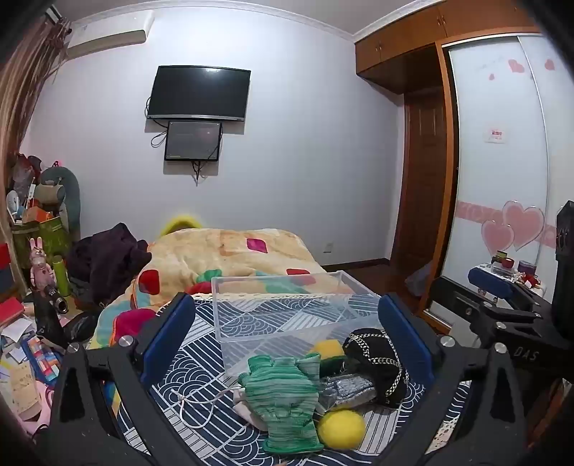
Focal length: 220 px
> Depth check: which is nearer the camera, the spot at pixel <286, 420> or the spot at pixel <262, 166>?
The spot at pixel <286, 420>
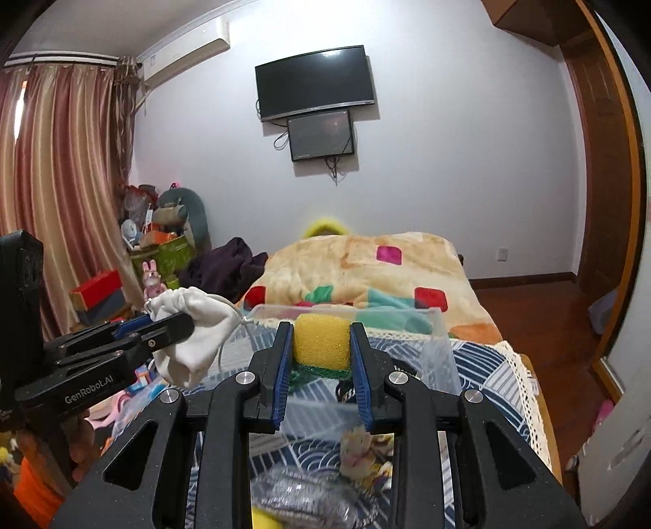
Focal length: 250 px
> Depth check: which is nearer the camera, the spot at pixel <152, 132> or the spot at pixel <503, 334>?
The spot at pixel <503, 334>
